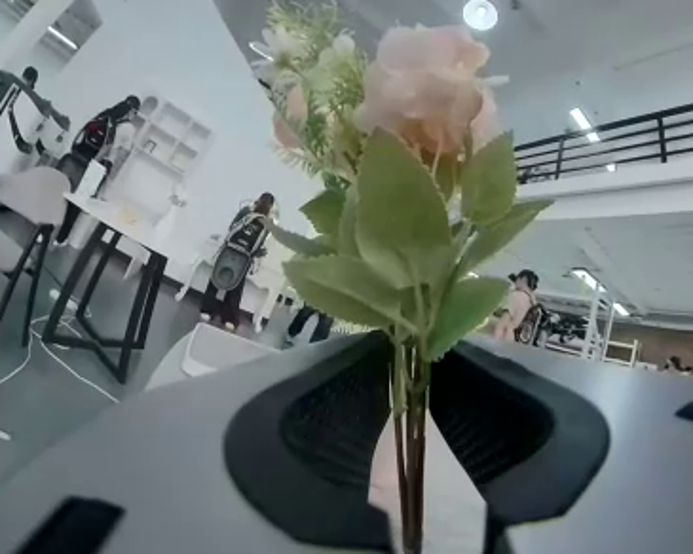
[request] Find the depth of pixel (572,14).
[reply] Roughly 2.25 meters.
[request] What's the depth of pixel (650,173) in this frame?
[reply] Roughly 1.53 meters.
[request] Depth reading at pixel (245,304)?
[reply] Roughly 3.40 meters.
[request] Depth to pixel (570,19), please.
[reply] Roughly 2.36 meters.
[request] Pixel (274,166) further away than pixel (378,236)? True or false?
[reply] True.
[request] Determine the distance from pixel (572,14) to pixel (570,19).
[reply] Roughly 0.11 meters.
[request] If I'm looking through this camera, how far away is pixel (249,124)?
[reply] Roughly 3.28 meters.
